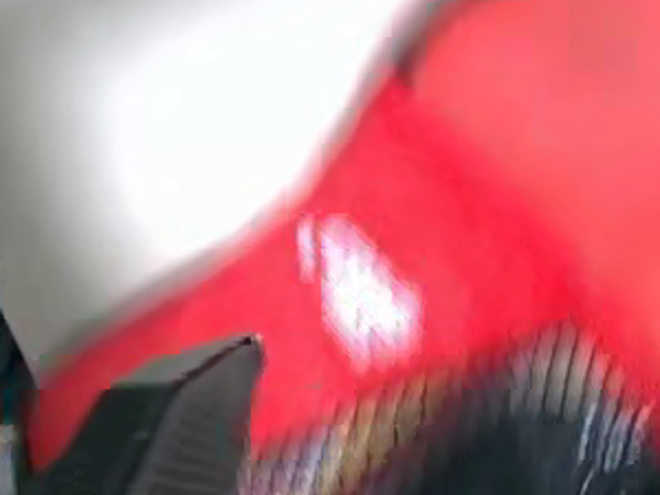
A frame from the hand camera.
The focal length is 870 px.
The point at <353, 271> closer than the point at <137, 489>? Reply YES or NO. NO.
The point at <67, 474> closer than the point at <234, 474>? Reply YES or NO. YES.
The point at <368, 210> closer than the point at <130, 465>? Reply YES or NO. NO.
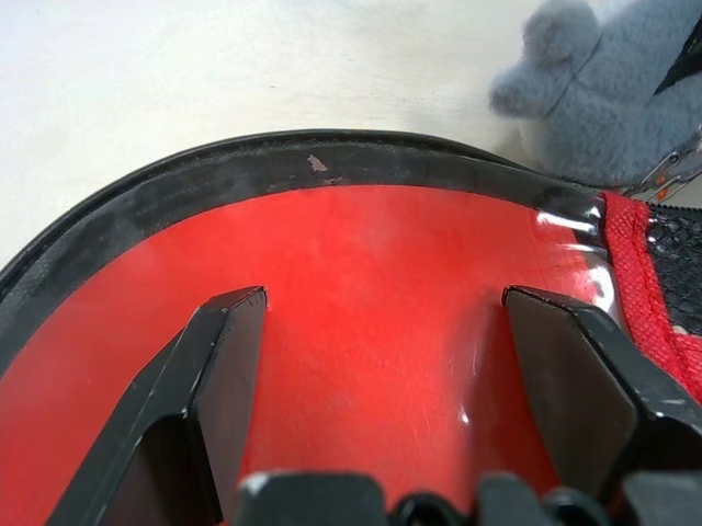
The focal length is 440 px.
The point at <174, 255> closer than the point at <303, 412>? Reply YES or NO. NO.
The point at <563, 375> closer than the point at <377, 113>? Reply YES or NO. YES.
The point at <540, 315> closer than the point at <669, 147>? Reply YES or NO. YES.
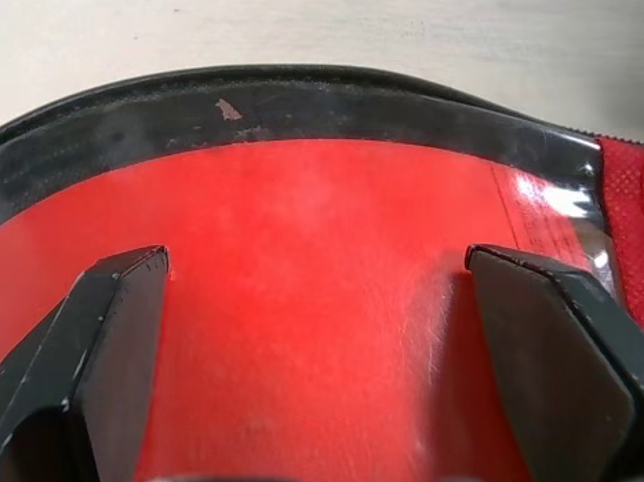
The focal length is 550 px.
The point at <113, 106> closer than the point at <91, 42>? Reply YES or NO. YES.
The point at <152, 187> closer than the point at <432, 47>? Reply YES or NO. YES.
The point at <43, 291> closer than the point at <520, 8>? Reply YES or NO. YES.
